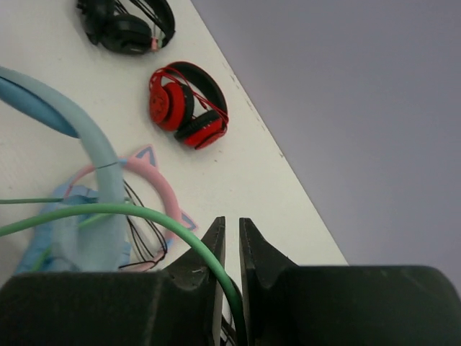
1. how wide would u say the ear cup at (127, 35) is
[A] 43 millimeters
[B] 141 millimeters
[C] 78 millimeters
[C]
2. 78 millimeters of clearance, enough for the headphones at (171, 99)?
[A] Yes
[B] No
[B]
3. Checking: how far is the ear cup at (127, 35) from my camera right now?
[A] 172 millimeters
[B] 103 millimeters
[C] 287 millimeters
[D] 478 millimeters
[D]
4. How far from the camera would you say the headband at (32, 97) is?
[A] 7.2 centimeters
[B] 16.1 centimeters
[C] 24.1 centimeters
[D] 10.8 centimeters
[B]
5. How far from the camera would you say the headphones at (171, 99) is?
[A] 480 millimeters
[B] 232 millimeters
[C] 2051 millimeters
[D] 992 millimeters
[A]
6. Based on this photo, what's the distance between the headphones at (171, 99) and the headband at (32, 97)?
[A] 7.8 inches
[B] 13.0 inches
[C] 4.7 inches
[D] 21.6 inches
[B]
